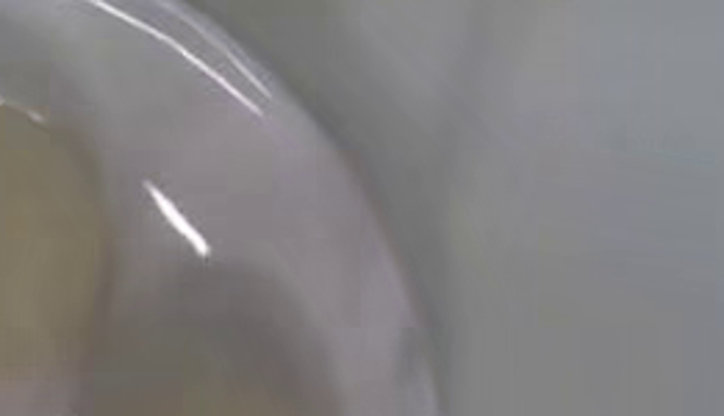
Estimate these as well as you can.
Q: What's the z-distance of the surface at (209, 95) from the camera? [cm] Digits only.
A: 26.4
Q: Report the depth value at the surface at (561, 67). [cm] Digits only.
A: 32.0
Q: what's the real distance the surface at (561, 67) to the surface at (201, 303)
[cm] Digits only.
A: 14.3
